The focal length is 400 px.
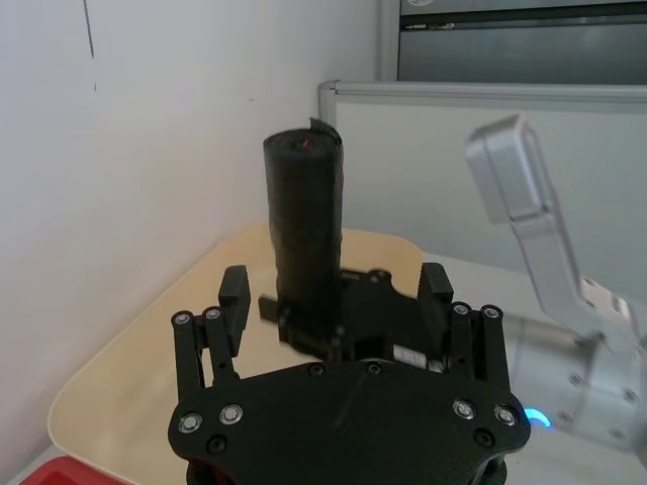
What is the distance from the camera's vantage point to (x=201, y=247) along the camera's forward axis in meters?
0.528

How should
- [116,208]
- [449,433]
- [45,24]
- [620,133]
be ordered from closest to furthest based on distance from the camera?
[449,433], [45,24], [116,208], [620,133]

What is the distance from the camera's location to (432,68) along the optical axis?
1.063 m

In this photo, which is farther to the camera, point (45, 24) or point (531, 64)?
point (531, 64)

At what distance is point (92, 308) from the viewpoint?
391 millimetres

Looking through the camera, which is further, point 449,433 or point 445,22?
point 445,22

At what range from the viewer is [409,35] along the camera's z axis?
105.6 centimetres

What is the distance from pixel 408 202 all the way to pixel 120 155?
21.83 inches

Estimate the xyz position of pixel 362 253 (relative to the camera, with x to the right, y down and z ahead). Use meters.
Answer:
(0.053, 0.012, 0.528)

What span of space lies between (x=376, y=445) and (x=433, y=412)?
1.8cm

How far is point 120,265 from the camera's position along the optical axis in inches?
16.44

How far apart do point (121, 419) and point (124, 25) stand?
37.0 centimetres

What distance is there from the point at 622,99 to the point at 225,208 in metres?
0.608

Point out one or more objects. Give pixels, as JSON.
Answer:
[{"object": "garbage bag", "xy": [304, 222]}]

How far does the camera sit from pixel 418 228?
814mm

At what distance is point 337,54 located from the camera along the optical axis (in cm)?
82.9

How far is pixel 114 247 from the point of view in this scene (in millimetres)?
407

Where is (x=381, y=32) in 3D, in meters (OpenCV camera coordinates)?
(0.161, -0.574, 1.073)
